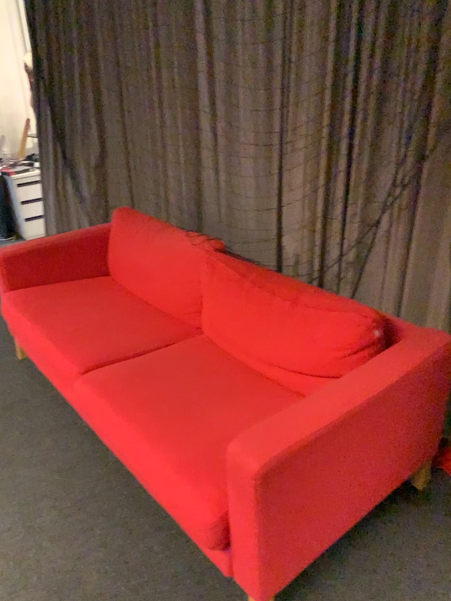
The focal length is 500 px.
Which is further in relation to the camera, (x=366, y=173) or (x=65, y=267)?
(x=65, y=267)

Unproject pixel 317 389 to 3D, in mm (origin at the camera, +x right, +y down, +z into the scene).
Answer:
(268, 277, 1445)

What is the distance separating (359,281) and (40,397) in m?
1.62

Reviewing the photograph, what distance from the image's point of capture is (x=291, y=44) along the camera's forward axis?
6.41 ft

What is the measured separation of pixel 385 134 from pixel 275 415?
109cm

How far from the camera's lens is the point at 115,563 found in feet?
5.33

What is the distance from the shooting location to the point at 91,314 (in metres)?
2.36

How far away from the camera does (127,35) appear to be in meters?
2.91

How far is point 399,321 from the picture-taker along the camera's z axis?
6.07ft

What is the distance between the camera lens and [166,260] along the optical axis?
7.85ft

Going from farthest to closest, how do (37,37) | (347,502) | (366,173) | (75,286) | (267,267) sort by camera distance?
(37,37)
(75,286)
(267,267)
(366,173)
(347,502)

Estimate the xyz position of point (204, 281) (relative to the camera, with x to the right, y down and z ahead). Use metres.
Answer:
(-0.09, -0.05, 2.11)

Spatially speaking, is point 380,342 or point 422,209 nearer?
point 380,342

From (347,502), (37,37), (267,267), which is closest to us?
(347,502)

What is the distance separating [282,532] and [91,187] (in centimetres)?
291

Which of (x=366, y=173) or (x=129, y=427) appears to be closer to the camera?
(x=129, y=427)

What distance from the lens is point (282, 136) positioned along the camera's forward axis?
7.07 feet

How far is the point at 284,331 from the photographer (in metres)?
1.80

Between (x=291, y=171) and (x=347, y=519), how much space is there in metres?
1.36

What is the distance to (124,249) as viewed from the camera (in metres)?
2.68

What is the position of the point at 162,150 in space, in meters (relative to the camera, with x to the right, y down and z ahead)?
(-0.37, -0.86, 2.97)

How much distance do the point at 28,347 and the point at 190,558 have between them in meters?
1.20

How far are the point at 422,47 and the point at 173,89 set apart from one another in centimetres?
150
